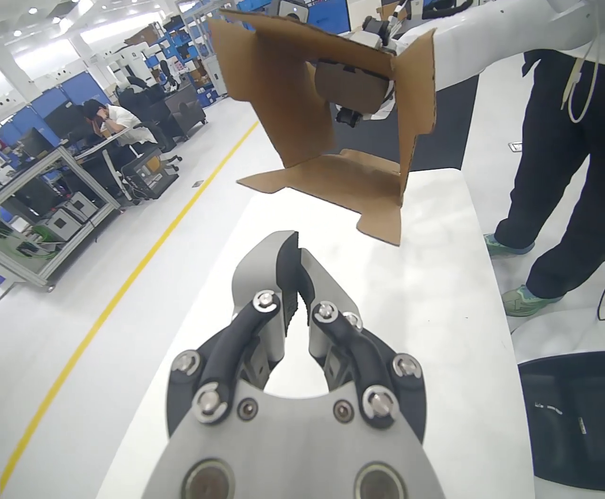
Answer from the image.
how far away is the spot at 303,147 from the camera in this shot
18.2 cm

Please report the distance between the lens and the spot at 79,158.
224.5 cm

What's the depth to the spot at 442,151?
101.8 cm

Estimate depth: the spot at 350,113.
21.0 cm

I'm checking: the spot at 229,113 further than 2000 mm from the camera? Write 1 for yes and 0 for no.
1

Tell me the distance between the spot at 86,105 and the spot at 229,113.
239.1 cm

